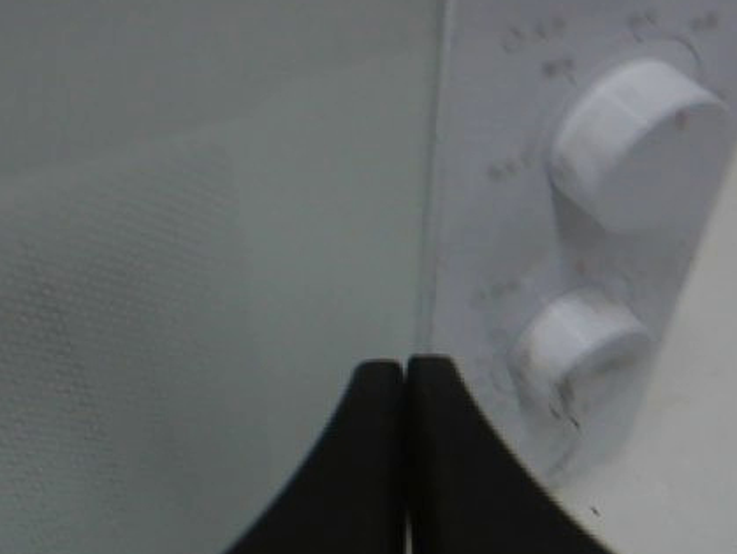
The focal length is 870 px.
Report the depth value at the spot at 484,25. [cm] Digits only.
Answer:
16.9
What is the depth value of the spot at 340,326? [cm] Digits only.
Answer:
20.3
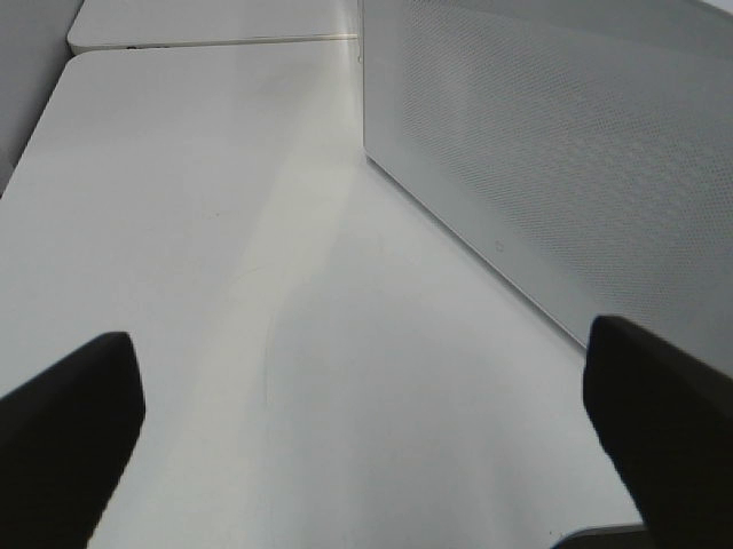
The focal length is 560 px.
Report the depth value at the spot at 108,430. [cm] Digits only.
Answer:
10.7
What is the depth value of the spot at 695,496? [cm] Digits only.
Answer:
8.8
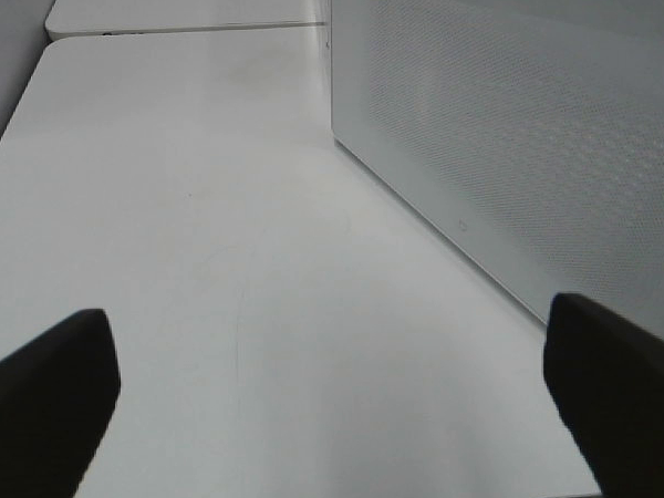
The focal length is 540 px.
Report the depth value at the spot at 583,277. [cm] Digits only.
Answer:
34.9
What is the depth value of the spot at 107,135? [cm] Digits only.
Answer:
56.5
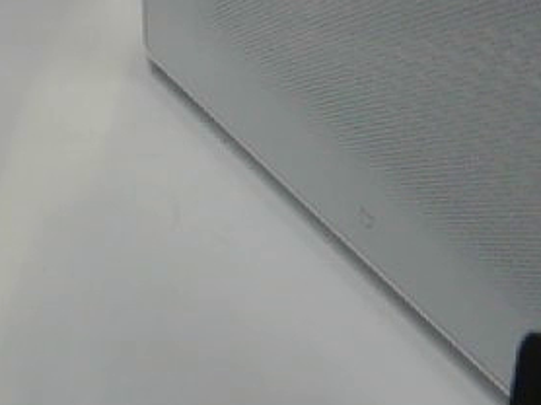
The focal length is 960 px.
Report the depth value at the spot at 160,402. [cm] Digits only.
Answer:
40.0
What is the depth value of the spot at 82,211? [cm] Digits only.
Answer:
46.9
